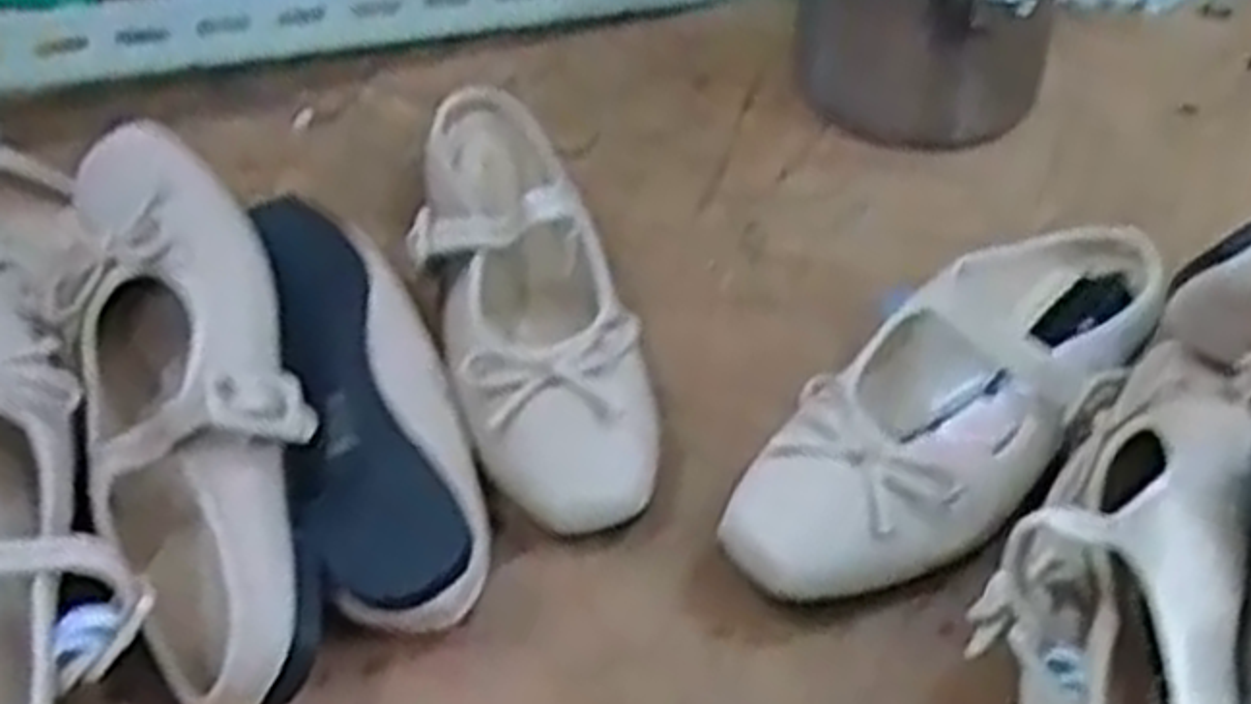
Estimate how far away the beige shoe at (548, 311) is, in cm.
64.1
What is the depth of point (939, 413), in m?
0.584
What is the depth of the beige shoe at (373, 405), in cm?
58.7
